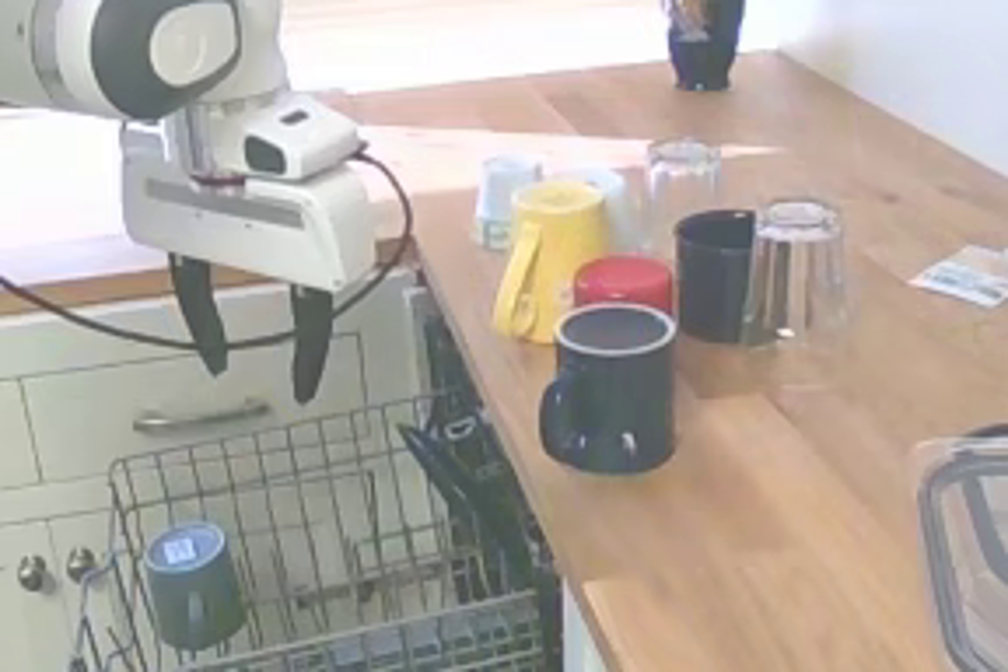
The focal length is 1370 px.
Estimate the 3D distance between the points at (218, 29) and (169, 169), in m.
0.16
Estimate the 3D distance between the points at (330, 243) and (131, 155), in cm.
17.6
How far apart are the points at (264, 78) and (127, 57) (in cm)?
12.4
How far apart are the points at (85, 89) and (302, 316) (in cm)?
22.5
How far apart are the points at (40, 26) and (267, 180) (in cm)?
16.9
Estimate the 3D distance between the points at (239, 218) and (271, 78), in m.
0.10
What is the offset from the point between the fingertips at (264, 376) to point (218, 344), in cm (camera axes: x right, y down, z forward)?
-3.5, -2.2, 1.4
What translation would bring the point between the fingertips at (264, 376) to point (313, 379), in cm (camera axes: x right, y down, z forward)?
3.9, 0.0, -3.1
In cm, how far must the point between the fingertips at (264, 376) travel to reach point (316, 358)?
5.8
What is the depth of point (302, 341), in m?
0.93
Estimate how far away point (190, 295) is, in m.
0.97
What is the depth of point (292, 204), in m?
0.88
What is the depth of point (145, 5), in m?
0.75
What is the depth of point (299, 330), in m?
0.93
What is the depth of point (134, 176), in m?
0.95
